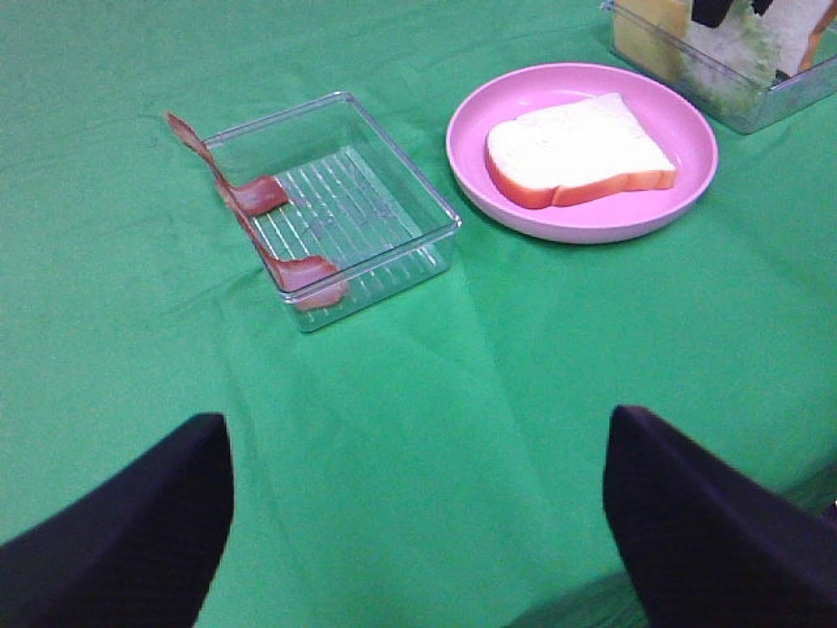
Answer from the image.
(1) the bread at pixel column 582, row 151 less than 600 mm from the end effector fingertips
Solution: yes
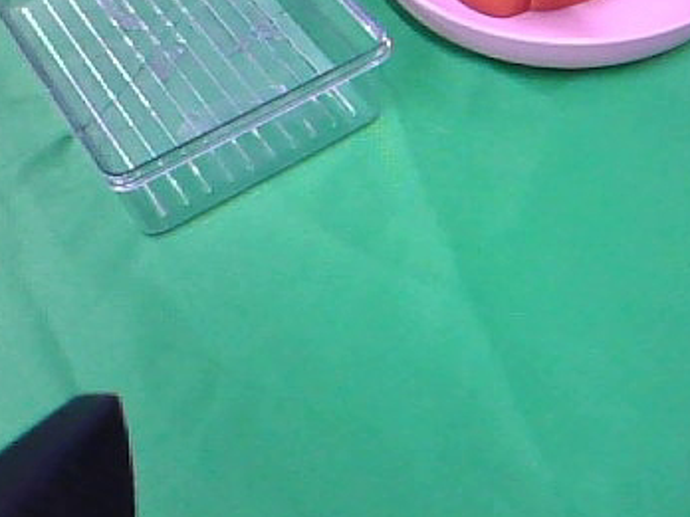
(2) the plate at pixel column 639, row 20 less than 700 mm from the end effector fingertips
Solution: yes
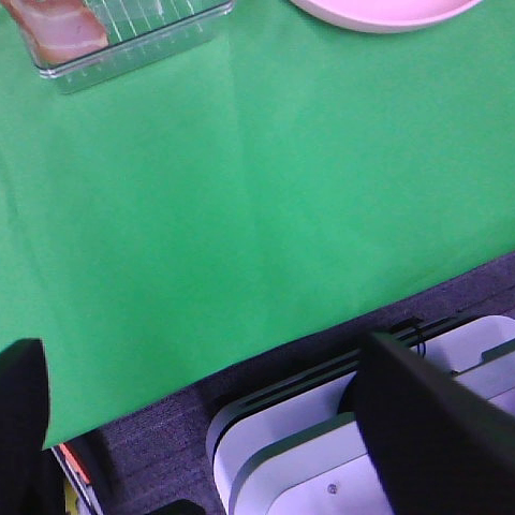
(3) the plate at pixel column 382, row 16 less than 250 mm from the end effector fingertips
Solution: no
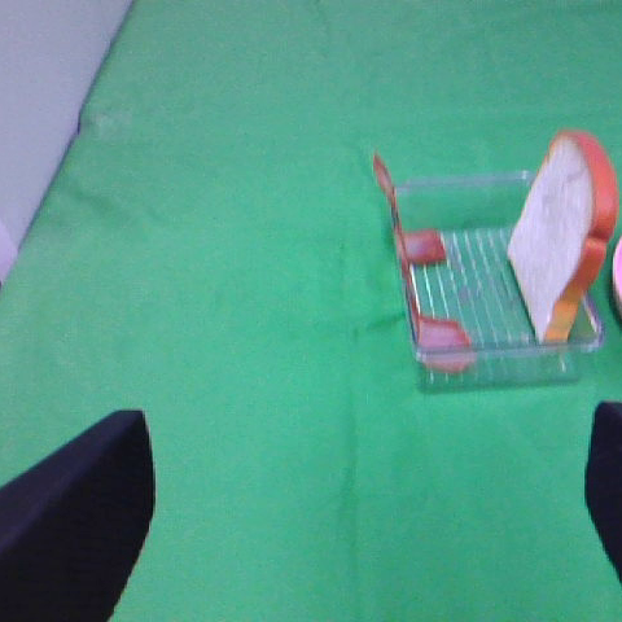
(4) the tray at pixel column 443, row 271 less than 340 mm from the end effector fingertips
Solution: no
